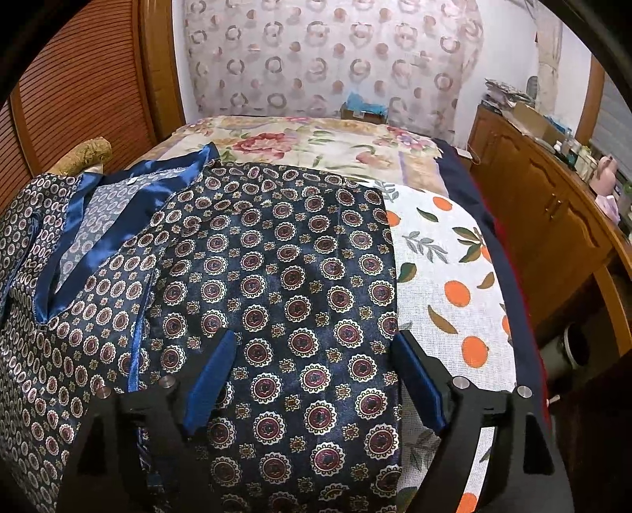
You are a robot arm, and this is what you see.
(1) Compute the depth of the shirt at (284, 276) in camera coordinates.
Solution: 0.145 m
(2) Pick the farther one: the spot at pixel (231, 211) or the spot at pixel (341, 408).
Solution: the spot at pixel (231, 211)
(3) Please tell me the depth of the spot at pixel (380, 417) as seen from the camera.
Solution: 0.095 m
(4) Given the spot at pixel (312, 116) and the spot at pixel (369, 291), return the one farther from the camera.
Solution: the spot at pixel (312, 116)
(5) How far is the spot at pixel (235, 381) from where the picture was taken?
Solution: 0.105 m
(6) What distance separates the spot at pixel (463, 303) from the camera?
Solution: 0.137 m
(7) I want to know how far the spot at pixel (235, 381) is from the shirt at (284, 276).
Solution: 0.067 m
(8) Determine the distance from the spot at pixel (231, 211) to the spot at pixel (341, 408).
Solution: 0.157 m
